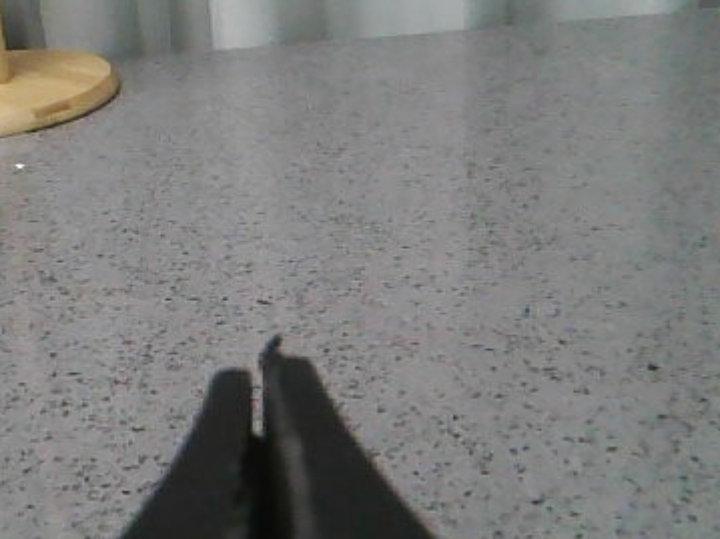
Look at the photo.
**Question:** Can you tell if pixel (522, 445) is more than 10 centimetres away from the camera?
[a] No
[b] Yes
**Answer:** [b]

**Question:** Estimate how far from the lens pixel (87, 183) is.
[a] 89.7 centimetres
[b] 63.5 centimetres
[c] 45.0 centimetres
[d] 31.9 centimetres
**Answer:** [c]

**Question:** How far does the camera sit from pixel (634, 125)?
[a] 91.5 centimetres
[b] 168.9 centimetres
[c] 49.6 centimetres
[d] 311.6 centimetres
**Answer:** [c]

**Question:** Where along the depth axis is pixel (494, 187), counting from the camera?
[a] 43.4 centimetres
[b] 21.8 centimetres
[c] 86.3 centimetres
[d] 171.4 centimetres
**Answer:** [a]

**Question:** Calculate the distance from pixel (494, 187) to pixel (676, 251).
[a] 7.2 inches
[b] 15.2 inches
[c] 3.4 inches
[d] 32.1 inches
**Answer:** [c]

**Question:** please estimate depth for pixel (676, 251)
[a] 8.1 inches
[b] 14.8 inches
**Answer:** [b]

